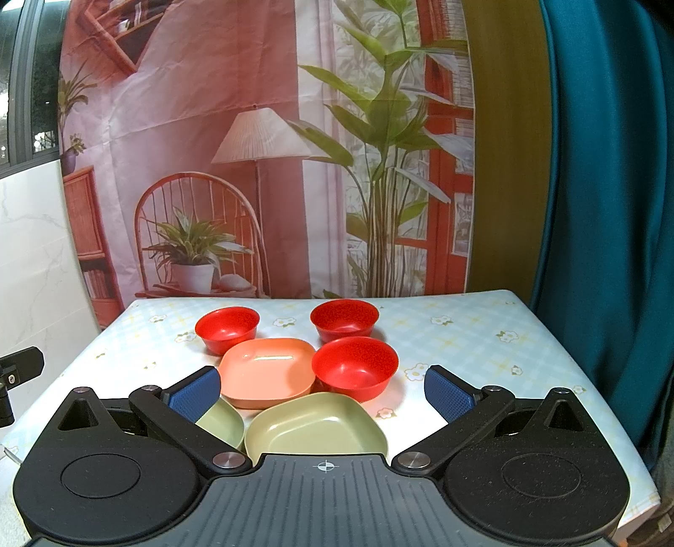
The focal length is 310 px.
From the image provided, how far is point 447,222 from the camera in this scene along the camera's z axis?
26.33 inches

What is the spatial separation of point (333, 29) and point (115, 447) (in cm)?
77.4

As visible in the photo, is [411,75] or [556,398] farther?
[411,75]

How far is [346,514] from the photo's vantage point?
42mm

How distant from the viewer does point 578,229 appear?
0.460 metres

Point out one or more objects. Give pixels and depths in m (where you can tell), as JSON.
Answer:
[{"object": "printed backdrop", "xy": [261, 147], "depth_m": 0.659}, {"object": "teal curtain", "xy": [611, 189]}, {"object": "table", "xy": [455, 333], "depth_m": 0.536}, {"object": "orange square plate", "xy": [266, 371], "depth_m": 0.474}]

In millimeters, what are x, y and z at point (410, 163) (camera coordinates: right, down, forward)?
(194, -283, 629)

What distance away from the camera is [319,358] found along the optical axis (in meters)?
0.436

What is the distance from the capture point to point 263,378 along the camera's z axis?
18.19 inches

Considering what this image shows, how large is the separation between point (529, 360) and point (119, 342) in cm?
78.9

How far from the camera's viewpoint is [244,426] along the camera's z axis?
345mm

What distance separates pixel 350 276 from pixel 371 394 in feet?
1.372

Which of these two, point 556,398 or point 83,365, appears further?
point 83,365

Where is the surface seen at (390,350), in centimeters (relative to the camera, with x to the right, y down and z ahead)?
(9.6, 8.1, 42.8)

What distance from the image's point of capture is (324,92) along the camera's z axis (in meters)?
0.586

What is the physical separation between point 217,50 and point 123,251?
2.130 ft

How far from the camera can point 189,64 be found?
0.579 meters

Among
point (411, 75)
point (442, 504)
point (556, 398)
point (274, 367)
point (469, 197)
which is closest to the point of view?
point (442, 504)
